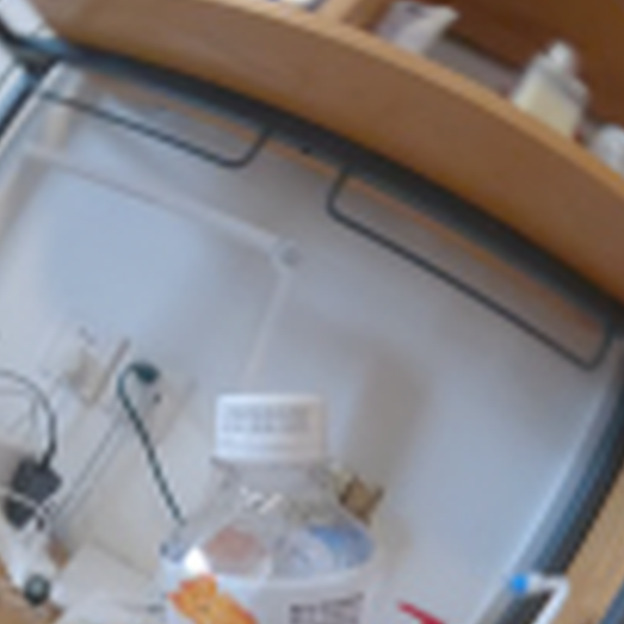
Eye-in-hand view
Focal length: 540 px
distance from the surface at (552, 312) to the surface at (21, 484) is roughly 56.7 cm
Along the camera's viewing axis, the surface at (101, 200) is 61.0 cm out.
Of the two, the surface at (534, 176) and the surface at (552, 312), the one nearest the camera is the surface at (534, 176).
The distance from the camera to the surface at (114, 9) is 42.1 cm.
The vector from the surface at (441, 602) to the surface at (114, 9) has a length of 67.3 cm.
